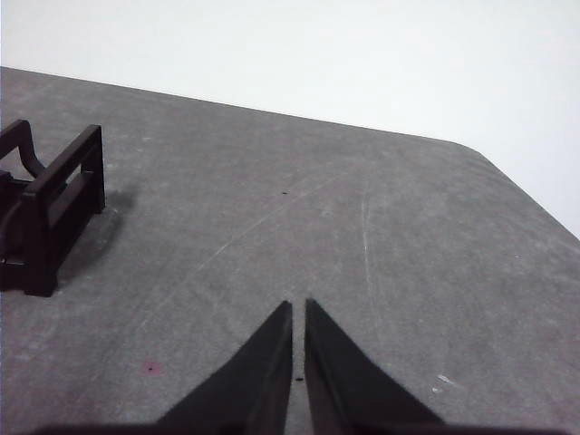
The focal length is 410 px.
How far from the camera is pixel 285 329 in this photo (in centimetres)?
10.1

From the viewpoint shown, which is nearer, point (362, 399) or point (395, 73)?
point (362, 399)

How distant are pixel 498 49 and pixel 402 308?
533 mm

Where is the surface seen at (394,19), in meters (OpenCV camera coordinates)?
(0.150, -0.304, 0.633)

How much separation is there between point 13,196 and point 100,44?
1.350 feet

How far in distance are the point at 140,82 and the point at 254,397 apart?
68.8 cm

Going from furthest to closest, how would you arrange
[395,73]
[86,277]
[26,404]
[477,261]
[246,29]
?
[395,73] > [246,29] > [477,261] > [86,277] > [26,404]

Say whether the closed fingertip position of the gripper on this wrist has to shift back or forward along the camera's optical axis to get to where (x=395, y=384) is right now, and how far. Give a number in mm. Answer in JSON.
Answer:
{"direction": "back", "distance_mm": 46}

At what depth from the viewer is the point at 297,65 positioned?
2.177 feet

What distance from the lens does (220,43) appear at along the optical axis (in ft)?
2.100

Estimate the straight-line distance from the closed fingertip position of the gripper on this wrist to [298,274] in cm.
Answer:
22.1

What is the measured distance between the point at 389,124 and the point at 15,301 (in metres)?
0.613

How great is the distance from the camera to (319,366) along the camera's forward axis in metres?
0.091

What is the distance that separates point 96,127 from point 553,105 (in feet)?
2.381

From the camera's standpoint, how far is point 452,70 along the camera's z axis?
67.7cm

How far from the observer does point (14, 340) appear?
0.239 m

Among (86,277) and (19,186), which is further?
(19,186)

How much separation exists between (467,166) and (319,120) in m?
0.259

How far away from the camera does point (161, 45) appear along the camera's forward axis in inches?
25.12

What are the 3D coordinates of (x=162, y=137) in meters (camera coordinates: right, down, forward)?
(-0.172, -0.101, 0.525)

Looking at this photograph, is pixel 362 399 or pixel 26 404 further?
pixel 26 404

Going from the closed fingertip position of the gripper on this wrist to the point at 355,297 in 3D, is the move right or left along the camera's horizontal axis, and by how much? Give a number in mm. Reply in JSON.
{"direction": "right", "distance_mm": 46}

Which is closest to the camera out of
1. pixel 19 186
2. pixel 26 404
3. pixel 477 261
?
pixel 26 404

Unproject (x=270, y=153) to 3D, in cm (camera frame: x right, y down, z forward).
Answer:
(-3.6, -8.5, 55.1)

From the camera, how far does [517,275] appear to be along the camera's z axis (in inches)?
16.12

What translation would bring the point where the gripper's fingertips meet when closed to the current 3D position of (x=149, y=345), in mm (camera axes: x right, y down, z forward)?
(-92, 51, 131)

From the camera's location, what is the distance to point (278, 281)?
0.330 m
